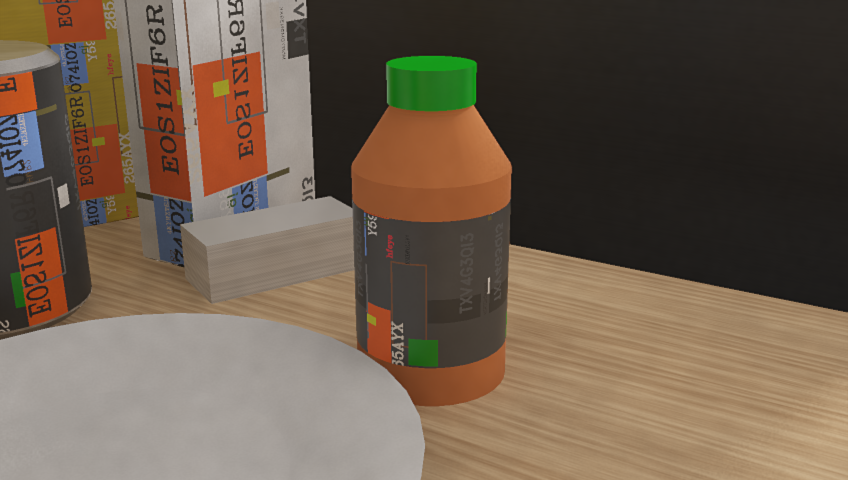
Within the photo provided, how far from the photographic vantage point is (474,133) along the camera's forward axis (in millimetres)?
304

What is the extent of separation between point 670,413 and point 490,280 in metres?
0.077

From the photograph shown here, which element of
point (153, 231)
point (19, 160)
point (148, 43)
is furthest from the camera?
point (153, 231)

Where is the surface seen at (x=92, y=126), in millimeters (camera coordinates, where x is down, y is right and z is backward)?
(-60, -174, -484)

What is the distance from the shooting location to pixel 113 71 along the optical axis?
1.580 feet

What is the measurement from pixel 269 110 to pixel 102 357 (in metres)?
0.170

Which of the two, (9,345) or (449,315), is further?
(9,345)

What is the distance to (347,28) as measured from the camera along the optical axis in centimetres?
73.7

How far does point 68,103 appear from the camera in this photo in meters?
0.473

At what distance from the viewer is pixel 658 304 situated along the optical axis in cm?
40.1

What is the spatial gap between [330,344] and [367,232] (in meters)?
0.050

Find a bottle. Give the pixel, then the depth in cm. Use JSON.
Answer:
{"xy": [432, 236], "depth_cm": 30.0}

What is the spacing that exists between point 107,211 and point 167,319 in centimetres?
16.9

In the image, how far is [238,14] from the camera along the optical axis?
42.9 centimetres

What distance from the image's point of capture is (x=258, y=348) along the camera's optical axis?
338mm

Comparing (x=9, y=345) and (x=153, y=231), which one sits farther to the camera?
(x=153, y=231)

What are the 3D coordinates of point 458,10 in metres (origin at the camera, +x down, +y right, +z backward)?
(-0.170, 0.025, -0.681)

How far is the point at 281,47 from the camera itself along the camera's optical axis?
0.460 metres
